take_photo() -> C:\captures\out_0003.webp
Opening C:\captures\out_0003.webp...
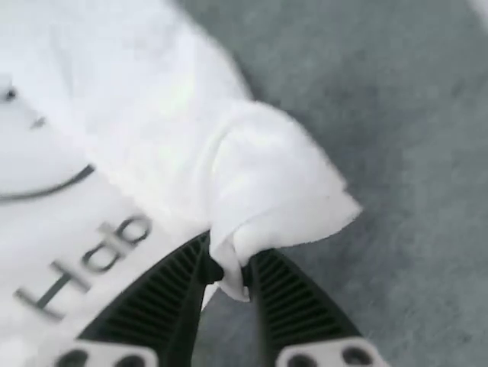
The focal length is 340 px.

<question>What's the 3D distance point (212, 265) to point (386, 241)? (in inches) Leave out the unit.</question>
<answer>5.0</answer>
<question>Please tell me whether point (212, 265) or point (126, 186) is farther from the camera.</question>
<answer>point (126, 186)</answer>
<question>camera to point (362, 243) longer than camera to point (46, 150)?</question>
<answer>Yes</answer>
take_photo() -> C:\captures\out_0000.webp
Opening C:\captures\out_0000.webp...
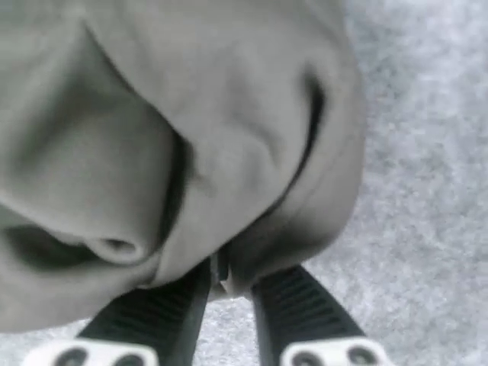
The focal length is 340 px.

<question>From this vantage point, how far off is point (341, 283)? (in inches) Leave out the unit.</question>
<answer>5.3</answer>
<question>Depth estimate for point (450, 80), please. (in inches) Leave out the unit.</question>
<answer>3.9</answer>
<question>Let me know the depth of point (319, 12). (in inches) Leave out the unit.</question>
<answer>3.4</answer>
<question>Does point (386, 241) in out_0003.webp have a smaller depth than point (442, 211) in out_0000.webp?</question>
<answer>No</answer>
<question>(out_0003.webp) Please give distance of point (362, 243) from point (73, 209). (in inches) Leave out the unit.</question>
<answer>5.9</answer>
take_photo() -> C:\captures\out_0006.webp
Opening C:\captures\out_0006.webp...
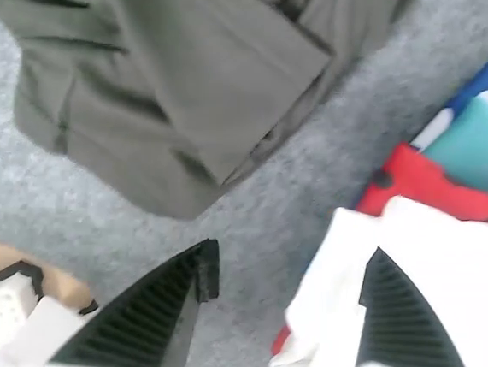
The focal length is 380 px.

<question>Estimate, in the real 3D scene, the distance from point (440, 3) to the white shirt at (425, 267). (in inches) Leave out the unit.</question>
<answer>4.6</answer>
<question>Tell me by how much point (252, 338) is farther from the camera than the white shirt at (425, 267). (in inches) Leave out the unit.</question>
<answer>3.6</answer>
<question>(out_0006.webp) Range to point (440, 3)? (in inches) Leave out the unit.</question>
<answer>6.8</answer>
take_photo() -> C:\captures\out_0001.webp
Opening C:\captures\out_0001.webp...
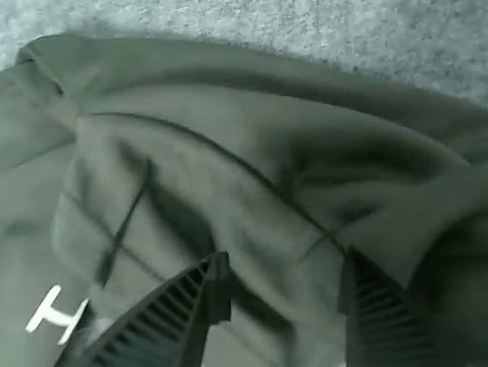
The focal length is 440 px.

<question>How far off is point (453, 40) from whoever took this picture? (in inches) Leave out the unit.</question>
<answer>5.8</answer>
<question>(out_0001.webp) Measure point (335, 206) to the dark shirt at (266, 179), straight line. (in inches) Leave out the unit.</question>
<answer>0.9</answer>
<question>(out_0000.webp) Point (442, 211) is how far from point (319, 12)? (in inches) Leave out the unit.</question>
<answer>3.1</answer>
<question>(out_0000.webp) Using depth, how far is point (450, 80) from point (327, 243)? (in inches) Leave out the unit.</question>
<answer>2.5</answer>
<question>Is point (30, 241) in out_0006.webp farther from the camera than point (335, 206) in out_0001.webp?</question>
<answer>Yes</answer>
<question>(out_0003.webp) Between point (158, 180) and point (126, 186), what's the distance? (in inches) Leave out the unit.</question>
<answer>0.5</answer>
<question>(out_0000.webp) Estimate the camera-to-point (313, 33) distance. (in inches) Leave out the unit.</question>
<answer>3.5</answer>
